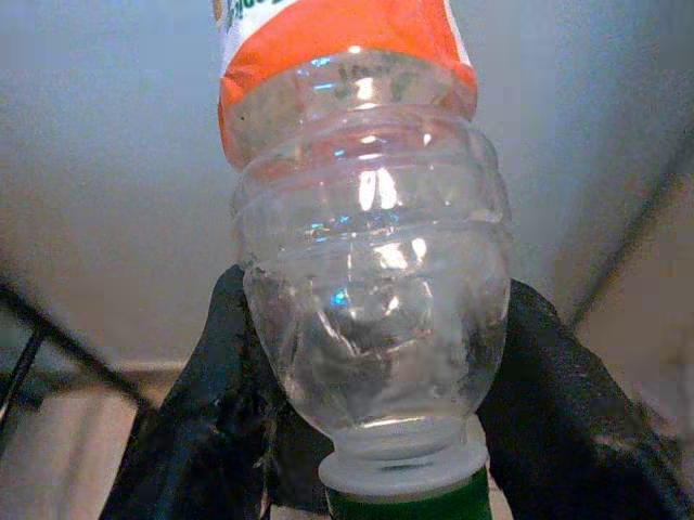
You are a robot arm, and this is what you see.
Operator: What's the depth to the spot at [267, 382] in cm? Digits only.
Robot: 7.1
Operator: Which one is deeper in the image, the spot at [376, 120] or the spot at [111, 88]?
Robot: spot at [111, 88]
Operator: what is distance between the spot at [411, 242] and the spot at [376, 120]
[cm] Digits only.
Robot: 2.1
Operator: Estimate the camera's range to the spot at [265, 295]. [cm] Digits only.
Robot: 7.2
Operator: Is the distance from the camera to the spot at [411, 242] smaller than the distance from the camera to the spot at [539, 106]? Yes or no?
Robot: Yes.
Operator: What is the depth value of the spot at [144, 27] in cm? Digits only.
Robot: 34.9
